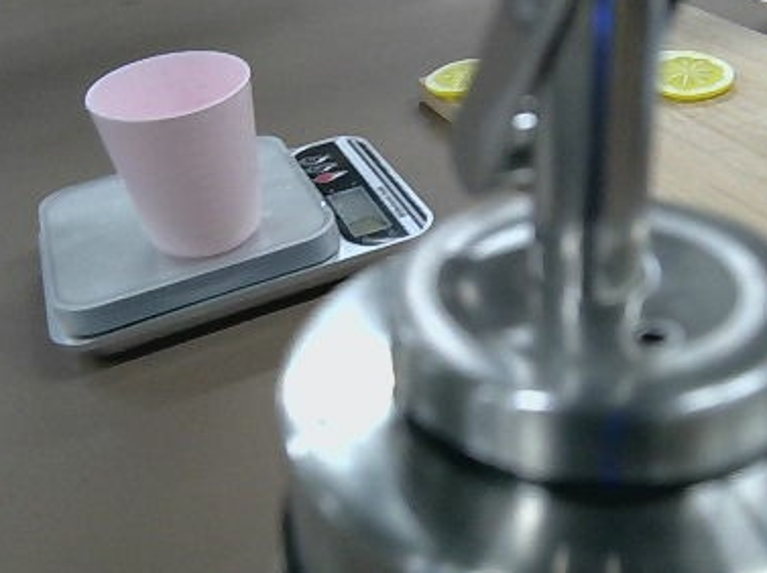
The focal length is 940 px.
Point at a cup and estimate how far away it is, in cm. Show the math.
Position in the image: (212, 210)
Edges: (164, 55), (185, 257)
Apparent span = √((185 − 164)² + (257 − 55)²) = 203 px
True span ≈ 10.3 cm
Distance = focal length × true span / apparent span = 940 × 10.3 / 203 = 47.7 cm
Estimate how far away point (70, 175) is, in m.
0.664
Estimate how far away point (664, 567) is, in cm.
18.0
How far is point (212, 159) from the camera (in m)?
0.436
